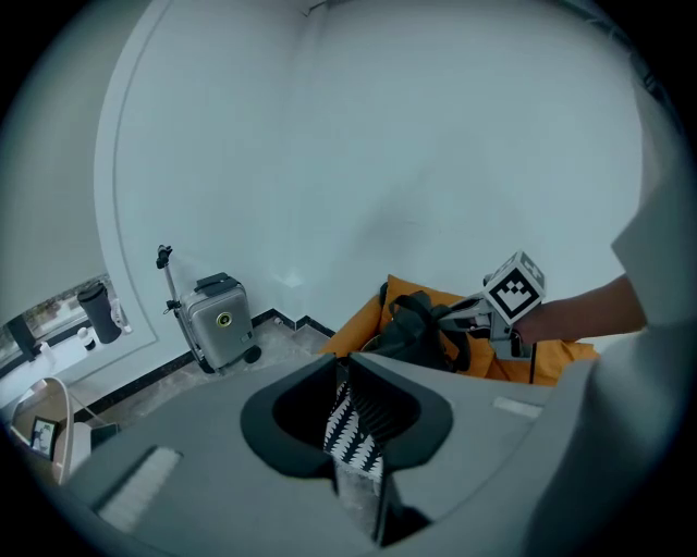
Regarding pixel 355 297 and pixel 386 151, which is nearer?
pixel 386 151

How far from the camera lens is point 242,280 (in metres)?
1.06

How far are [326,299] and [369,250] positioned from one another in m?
0.53

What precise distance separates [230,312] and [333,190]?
2.956ft

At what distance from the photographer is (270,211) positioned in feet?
3.54

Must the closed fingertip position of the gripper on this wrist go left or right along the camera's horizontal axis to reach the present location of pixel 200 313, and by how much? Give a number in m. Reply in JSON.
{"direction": "left", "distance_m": 0.692}

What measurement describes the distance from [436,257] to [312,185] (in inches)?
33.94

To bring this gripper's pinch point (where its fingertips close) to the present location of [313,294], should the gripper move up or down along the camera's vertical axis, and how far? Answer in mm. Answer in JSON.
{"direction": "down", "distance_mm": 85}

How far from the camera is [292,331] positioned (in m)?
1.35

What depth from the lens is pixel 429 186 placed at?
2.173 ft

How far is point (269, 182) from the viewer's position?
0.99 m

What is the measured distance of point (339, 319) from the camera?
1.23 m

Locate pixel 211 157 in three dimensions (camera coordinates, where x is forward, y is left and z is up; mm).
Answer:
(627, 741, 661)

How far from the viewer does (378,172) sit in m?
0.76

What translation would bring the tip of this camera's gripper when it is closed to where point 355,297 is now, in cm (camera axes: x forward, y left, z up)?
(97.4, -5.1, -8.4)

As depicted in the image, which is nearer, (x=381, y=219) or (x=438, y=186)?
(x=438, y=186)

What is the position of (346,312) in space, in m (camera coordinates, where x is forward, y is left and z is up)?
(1.169, -0.001, -0.260)

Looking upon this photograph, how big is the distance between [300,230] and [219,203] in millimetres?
553

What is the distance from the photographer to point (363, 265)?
982 mm

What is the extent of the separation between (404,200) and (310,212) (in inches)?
23.89

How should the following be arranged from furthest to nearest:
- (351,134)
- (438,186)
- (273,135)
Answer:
1. (273,135)
2. (351,134)
3. (438,186)

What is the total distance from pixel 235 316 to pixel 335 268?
672 millimetres

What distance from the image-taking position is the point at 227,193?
2.572 feet

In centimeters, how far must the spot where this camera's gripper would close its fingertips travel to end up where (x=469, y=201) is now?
82.3

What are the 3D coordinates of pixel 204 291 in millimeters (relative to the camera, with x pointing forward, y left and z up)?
(690, 734, -73)

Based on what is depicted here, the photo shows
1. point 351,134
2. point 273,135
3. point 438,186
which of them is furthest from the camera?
point 273,135

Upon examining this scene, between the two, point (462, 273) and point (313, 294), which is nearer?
point (462, 273)
